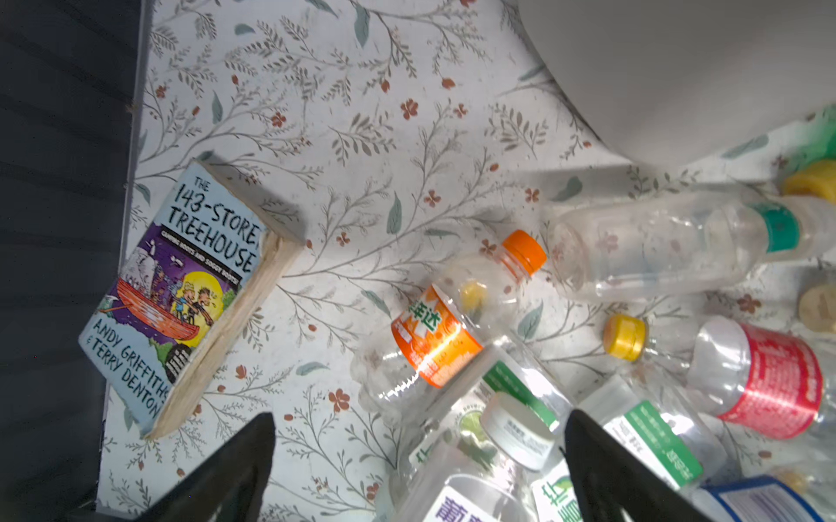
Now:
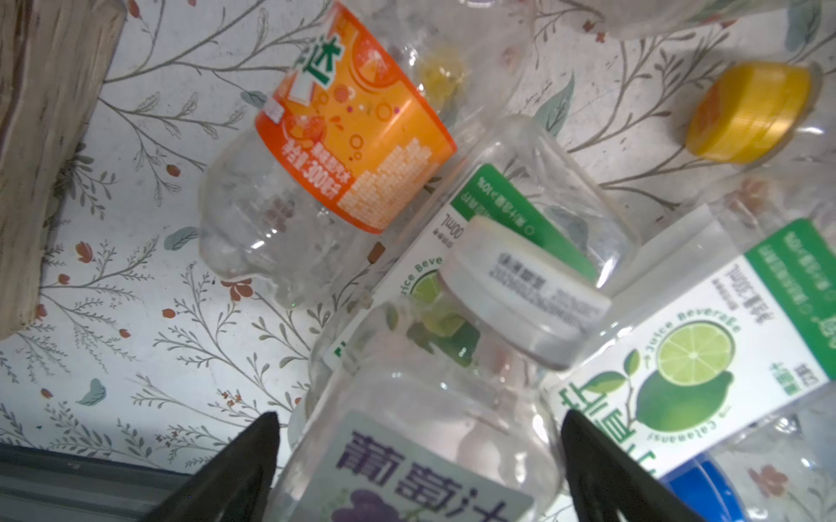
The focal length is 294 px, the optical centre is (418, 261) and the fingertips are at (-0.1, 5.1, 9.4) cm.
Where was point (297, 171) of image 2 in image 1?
[415, 365]
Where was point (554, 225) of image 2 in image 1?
[532, 391]
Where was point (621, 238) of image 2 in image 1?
[566, 401]
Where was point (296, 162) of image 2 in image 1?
[415, 361]
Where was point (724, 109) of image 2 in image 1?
[613, 336]
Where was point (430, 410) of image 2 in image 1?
[480, 490]
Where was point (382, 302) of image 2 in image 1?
[444, 427]
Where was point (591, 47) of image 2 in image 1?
[550, 288]
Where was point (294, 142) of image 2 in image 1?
[415, 352]
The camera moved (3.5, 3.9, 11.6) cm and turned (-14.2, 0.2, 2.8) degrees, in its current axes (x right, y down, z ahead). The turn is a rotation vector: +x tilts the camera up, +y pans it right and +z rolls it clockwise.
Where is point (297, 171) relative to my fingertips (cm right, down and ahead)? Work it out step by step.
Match in image 1: (415, 365)
Lens distortion: small
Corrected for the turn = (415, 365) rotated by (14.2, -0.2, -2.8) degrees = (417, 288)
Disparity in x = 417 - 297 = 120 px
Pixels from centre = 417 - 418 = -1 px
Depth = (focal length * move right - pixels from centre * move ahead) / disparity = (294 * 3.5 - (-1) * 11.6) / 120 = (1029 - (-11.6)) / 120 = 1040.6 / 120 = 8.7 cm
Right of the camera ~ -3.6 cm
Down from the camera ~ -2.5 cm
From the fingertips = (right, down, depth) - fingertips = (-3.6, -2.5, 8.7) - (-0.1, 5.1, 9.4) = (-3.5, -7.6, -0.7) cm
Is that point where the fingertips would close? no
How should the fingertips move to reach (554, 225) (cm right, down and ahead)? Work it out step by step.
Match in image 1: (532, 391)
Lens distortion: small, but non-square pixels can throw off triangulation
Estimated depth ~ 9.7 cm
Right of the camera = (x - centre x) * depth / focal length = (554 - 418) * 9.7 / 294 = 4.5 cm
Down from the camera = (y - centre y) * depth / focal length = (225 - 261) * 9.7 / 294 = -1.2 cm
From the fingertips = (right, down, depth) - fingertips = (4.5, -1.2, 9.7) - (-0.1, 5.1, 9.4) = (4.6, -6.3, 0.3) cm
Is that point where the fingertips would close? no
